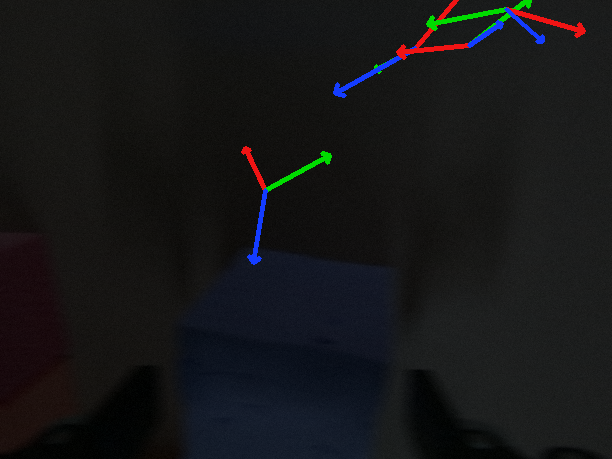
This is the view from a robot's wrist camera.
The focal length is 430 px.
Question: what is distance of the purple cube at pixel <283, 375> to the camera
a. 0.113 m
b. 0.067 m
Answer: a. 0.113 m

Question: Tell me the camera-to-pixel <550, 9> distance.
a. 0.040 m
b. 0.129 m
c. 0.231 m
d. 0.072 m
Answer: b. 0.129 m

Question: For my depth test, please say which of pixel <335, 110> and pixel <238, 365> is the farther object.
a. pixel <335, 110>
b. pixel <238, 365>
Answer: a. pixel <335, 110>

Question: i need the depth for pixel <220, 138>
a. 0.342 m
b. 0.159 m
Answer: b. 0.159 m

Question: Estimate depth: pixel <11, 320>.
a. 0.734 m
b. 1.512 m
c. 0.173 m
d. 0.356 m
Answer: c. 0.173 m

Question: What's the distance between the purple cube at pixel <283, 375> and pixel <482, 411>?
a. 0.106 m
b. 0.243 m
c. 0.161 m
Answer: a. 0.106 m

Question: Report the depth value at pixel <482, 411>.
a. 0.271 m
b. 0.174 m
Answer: b. 0.174 m

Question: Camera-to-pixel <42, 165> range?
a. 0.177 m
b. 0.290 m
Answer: a. 0.177 m

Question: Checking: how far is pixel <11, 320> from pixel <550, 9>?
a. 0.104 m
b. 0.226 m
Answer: b. 0.226 m

